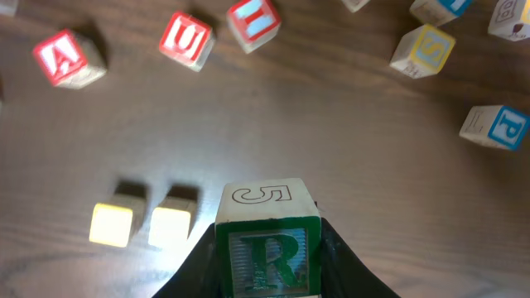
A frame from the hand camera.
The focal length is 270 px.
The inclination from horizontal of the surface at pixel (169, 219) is 3 deg.
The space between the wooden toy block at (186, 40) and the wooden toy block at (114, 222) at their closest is 12 cm.
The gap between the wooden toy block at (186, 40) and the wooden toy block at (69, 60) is 5 cm.
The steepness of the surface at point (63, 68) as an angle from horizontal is 2 deg.
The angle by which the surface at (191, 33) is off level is 2 deg.
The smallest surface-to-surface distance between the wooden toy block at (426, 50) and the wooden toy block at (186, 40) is 15 cm.
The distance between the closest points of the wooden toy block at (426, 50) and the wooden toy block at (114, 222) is 25 cm.
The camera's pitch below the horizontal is 82 deg.
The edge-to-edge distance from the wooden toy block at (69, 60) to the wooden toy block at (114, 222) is 9 cm.
